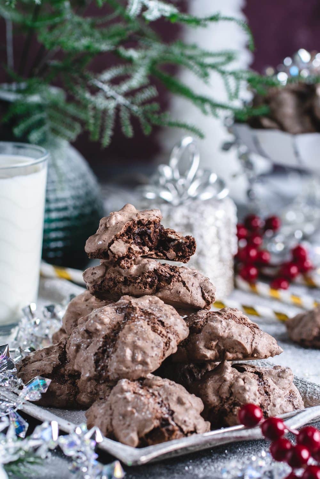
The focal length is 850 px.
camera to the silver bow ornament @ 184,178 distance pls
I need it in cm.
59 centimeters
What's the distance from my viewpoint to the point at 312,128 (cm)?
64 centimeters
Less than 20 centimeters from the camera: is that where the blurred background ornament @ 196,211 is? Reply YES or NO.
NO
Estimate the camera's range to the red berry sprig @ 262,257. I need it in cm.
64 centimeters
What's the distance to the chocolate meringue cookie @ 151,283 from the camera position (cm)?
42 centimeters
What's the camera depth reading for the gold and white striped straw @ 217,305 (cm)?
54 centimeters
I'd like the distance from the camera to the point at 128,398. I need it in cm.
38 centimeters
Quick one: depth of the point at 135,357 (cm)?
39 centimeters
